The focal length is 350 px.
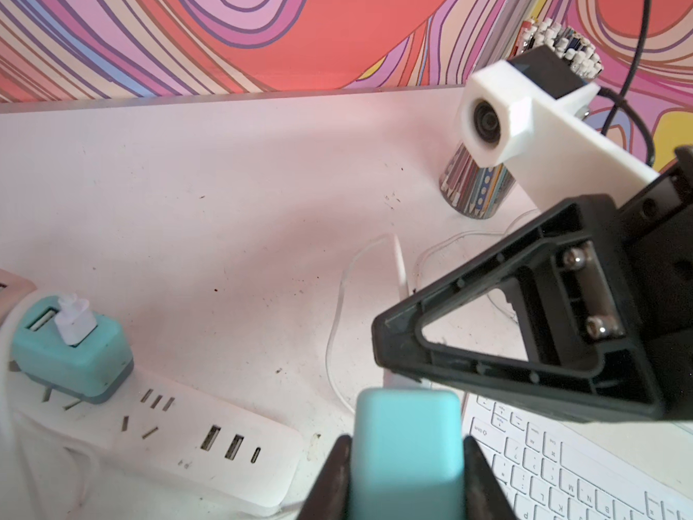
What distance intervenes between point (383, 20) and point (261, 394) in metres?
0.477

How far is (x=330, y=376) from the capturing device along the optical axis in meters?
0.268

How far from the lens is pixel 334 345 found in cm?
28.4

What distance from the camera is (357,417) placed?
0.088 metres

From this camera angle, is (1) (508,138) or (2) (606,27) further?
(2) (606,27)

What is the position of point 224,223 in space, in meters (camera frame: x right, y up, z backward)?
(-0.104, 0.030, -0.327)

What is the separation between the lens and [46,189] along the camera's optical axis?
1.014 feet

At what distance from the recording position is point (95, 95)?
0.399 metres

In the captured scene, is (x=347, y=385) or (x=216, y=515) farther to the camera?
(x=347, y=385)

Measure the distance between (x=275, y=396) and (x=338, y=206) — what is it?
7.43 inches

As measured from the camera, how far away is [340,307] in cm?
30.3

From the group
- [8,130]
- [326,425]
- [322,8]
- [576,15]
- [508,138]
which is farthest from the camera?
[576,15]

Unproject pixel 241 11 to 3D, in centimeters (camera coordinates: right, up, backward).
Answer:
(-11.1, 25.5, -40.2)

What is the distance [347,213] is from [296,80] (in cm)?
23.2

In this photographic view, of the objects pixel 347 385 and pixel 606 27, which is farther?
pixel 606 27

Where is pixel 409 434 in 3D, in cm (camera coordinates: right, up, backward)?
(1.5, -4.0, -8.2)

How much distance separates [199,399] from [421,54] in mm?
558

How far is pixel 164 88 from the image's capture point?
1.394ft

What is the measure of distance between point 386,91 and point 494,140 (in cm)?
46.4

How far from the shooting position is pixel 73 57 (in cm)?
36.9

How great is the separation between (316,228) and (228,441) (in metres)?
0.190

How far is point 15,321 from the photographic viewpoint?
18.4 cm

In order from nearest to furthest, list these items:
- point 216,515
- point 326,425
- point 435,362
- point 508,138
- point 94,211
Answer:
point 435,362
point 508,138
point 216,515
point 326,425
point 94,211
